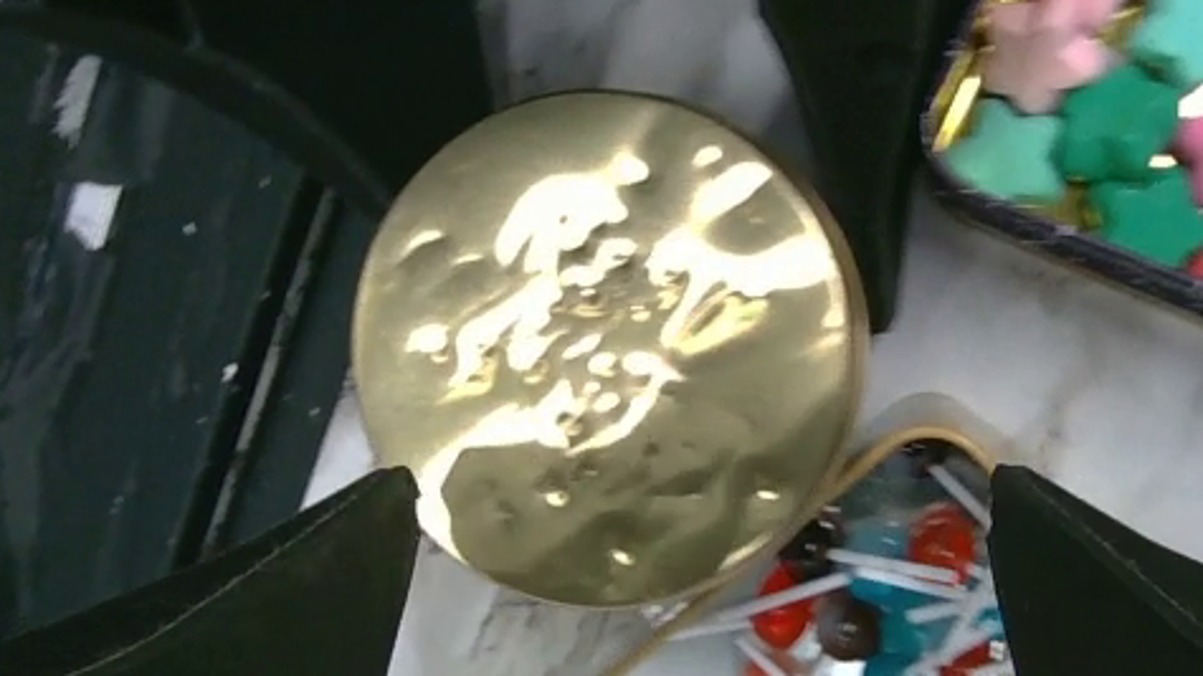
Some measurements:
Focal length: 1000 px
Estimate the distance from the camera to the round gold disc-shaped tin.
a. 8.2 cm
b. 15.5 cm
b
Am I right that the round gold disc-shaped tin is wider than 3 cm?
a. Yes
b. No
a
